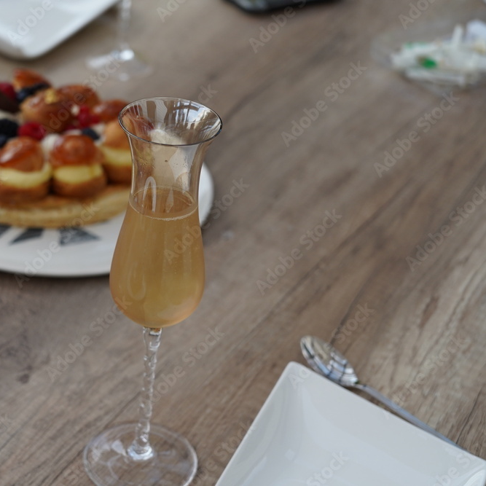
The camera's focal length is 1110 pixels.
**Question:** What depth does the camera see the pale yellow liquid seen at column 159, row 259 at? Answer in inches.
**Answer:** The depth is 29 inches.

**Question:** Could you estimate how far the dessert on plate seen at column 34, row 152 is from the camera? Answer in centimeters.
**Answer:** The dessert on plate seen at column 34, row 152 sits about 96 centimeters away.

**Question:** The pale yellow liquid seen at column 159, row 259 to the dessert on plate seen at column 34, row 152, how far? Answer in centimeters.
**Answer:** Roughly 26 centimeters in a straight line.

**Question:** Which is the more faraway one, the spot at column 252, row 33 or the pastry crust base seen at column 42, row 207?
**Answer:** The spot at column 252, row 33.

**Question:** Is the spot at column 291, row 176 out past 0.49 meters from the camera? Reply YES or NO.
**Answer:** YES

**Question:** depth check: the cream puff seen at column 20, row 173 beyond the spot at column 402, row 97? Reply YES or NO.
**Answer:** NO

